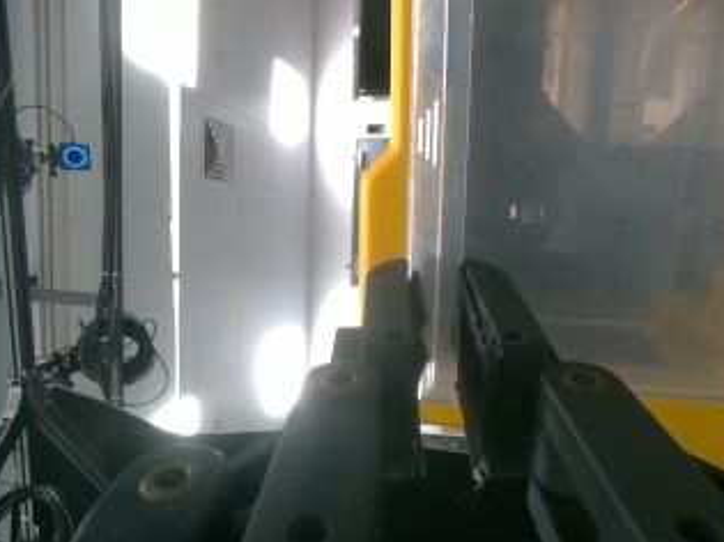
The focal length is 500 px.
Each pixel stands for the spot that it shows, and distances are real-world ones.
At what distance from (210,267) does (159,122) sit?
0.911m

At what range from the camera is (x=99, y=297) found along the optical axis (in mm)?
1647

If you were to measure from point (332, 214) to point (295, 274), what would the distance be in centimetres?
61.8

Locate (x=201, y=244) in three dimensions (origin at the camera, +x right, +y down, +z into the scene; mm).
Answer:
(-997, -165, 3150)

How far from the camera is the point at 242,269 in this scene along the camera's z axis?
3.528 meters

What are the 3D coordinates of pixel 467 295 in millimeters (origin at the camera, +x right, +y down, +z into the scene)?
(21, 5, 99)

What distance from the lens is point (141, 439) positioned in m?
1.398

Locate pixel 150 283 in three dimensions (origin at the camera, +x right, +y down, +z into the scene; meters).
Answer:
(-1.143, 0.068, 2.752)

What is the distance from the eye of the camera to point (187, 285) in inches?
119.21

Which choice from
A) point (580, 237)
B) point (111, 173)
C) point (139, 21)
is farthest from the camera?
point (139, 21)

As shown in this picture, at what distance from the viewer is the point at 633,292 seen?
0.520 ft

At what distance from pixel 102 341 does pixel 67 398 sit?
11.67 inches

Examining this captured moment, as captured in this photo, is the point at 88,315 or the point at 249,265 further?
the point at 249,265

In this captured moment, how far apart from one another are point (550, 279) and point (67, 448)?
56.37 inches

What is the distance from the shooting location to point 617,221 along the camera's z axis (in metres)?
0.157

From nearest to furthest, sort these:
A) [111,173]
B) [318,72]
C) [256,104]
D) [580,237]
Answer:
[580,237] < [111,173] < [256,104] < [318,72]

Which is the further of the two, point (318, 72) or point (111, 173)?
point (318, 72)

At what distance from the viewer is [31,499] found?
125.8cm

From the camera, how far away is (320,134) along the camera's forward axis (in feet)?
14.329

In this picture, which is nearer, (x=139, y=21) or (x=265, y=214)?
(x=139, y=21)

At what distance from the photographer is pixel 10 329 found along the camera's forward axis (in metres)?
1.257

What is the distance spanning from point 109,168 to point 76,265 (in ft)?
2.616

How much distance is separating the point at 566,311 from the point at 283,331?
156.04 inches
